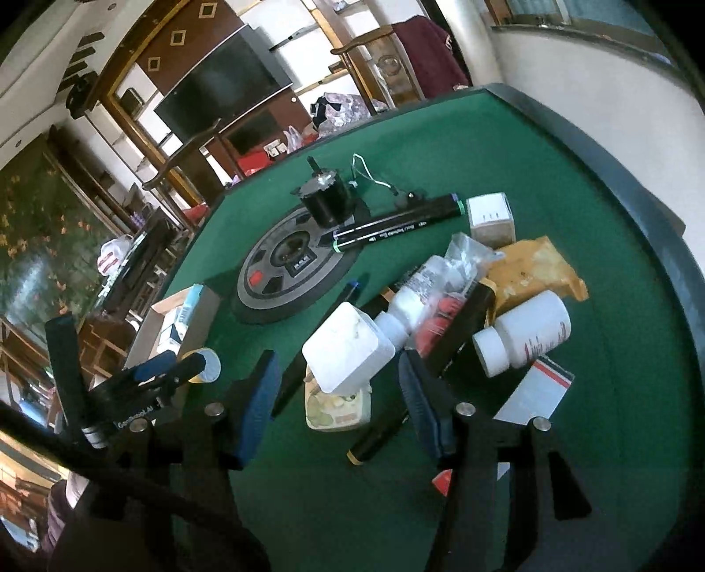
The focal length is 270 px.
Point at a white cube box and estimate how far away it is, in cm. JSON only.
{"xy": [489, 215], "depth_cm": 16.9}
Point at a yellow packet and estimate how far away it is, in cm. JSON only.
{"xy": [532, 268], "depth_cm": 14.8}
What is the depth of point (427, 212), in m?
0.258
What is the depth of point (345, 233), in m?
0.300
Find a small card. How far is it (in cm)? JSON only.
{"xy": [536, 388], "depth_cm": 10.9}
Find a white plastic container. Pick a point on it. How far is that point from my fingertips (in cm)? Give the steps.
Where the fingertips would meet: pixel (340, 365), depth ≈ 12.9 cm
White plastic container: pixel (348, 352), depth ≈ 16.7 cm
Forward = object depth - fingertip depth = 16.7 - 12.9 = 3.8 cm
Right of the fingertips ≈ 0.5 cm
Down from the fingertips ≈ 0.2 cm
Straight-line distance = sqrt(forward^2 + right^2 + down^2) = sqrt(3.8^2 + 0.5^2 + 0.2^2) = 3.8 cm
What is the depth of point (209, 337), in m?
0.342
